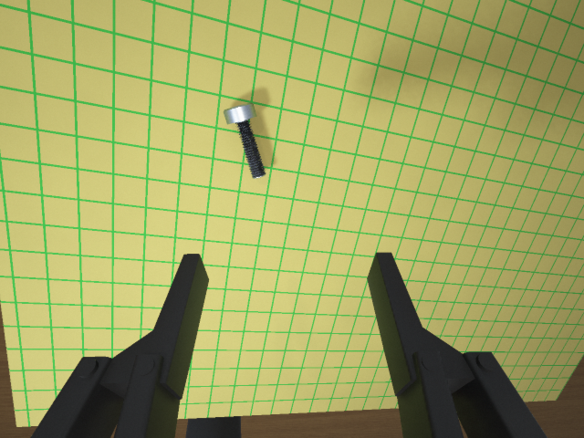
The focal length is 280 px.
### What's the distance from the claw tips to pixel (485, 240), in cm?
29.0 centimetres.

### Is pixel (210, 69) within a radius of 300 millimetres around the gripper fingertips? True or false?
True.

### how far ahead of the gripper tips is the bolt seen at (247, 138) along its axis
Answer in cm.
12.8 centimetres.

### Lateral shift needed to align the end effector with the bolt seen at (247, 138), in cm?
Left by 3.0 centimetres.

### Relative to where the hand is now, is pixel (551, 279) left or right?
Right.

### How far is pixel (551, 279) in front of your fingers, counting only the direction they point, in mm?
124 millimetres.

